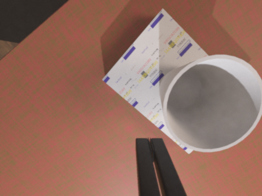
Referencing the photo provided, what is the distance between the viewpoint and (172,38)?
0.198 metres

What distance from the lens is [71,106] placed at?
0.808 feet

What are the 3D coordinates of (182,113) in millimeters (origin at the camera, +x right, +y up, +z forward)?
(68, -21, 201)

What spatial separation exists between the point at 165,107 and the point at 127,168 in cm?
19.1

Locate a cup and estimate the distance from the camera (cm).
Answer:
(211,102), 18.6 cm

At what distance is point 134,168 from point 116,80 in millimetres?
167

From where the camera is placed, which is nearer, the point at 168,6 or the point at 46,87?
the point at 168,6

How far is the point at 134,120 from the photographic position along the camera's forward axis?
253mm

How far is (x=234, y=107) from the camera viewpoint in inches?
6.08

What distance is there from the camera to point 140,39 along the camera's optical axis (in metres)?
0.198

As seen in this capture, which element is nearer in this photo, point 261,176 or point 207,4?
point 207,4

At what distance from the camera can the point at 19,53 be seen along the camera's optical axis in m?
0.227

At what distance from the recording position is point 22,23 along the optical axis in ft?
2.342

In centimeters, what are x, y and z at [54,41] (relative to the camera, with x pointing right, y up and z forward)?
(-11.3, 8.3, 22.3)

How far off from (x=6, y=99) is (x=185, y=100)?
0.278 m

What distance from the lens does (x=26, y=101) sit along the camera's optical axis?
24.4 cm

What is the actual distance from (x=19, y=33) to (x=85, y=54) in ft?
2.517

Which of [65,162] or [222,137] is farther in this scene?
[65,162]

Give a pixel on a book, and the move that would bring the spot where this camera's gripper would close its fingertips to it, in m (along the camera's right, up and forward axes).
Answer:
(152, 67), offset (0.015, 0.079, 0.083)
